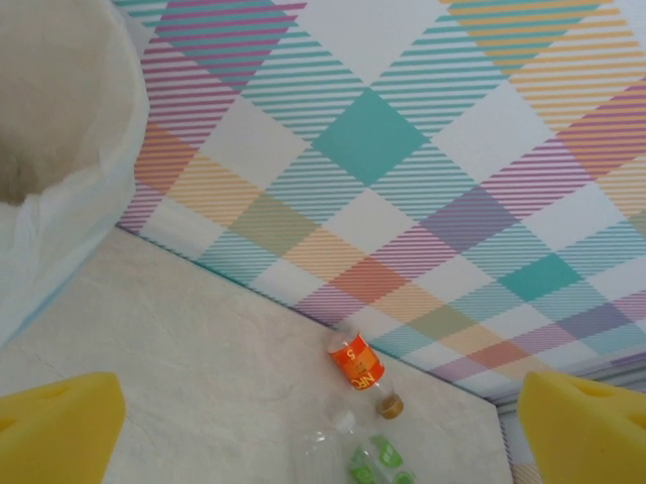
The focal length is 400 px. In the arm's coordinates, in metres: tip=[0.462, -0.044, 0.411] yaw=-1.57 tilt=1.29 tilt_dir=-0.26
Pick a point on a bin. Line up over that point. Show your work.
Bin: at (61, 151)
Where the gripper would land: below the image
Error right in the image ~ -0.095 m
Error up in the image ~ 0.221 m
Image right, in the arm's axes = (cos(yaw), sin(yaw)) = (cos(-1.57), sin(-1.57)) = (0.001, -1.000)
Image up, in the arm's axes = (-sin(yaw), cos(yaw)) = (1.000, 0.001)
Move = error right * image right + error up * image up = -0.095 * (0.001, -1.000) + 0.221 * (1.000, 0.001) = (0.221, 0.095) m
Goal = tip + move = (0.462, -0.044) + (0.221, 0.095) = (0.683, 0.051) m
Distance to move = sqrt(0.221**2 + 0.095**2) = 0.241 m
Lined up to begin with (within 0.02 m)? 0.241 >= 0.02, so no
